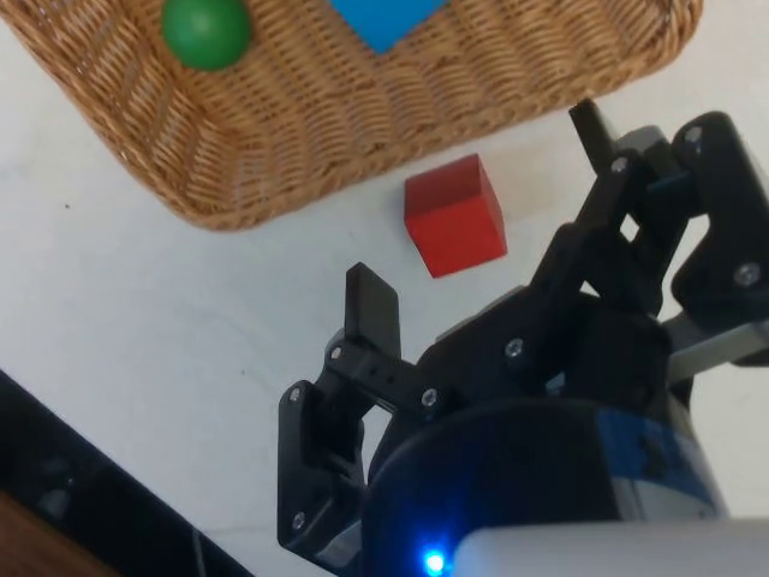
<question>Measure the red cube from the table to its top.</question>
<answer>1.9 inches</answer>
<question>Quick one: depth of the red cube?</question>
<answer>16.7 inches</answer>
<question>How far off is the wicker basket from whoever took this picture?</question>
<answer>16.4 inches</answer>
